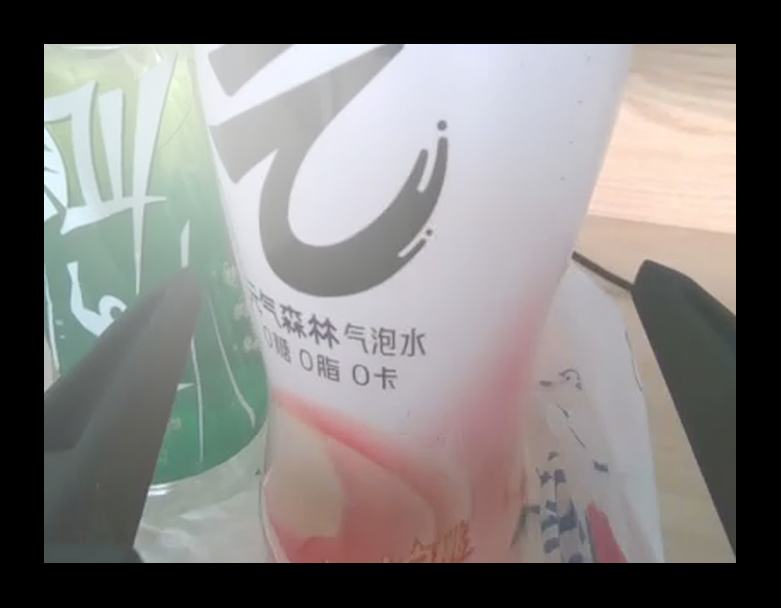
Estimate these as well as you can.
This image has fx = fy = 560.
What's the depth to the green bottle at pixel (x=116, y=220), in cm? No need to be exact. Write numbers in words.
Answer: Fourteen centimetres
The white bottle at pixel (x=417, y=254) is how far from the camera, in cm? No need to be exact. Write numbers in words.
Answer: Seven centimetres
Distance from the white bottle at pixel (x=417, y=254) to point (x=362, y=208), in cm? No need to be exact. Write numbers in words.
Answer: One centimetre
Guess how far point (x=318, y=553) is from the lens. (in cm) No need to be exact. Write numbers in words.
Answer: Eleven centimetres
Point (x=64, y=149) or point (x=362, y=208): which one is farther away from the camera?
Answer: Point (x=64, y=149)
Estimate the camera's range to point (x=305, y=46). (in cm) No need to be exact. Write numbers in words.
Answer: Six centimetres
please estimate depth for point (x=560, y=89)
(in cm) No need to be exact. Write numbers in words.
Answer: Seven centimetres
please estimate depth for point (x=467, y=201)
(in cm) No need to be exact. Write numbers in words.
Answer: Seven centimetres
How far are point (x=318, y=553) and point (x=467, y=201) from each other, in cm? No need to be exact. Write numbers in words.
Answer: Eight centimetres
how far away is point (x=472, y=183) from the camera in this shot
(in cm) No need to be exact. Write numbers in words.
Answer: Seven centimetres
